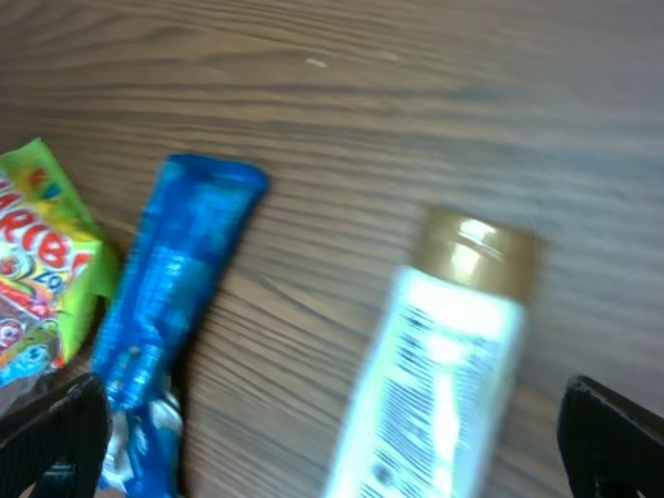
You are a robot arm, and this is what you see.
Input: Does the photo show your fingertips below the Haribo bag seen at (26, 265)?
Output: yes
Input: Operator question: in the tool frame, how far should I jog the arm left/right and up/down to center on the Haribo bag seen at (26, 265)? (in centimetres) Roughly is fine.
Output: left 17 cm / down 6 cm
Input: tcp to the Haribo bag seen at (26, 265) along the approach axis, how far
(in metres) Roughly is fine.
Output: 0.16 m
